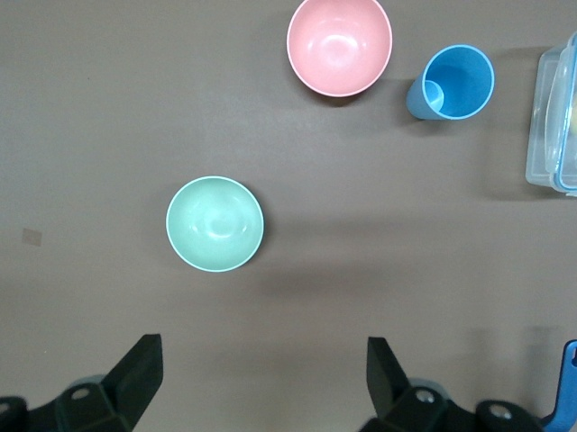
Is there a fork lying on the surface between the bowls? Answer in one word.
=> No
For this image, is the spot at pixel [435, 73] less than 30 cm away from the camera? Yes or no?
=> No
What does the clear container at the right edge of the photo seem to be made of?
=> It seems to be made of transparent plastic.
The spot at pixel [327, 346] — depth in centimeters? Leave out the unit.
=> 56.4
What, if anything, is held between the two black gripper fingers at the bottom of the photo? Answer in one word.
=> Nothing
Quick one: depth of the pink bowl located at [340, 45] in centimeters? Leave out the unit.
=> 48.1
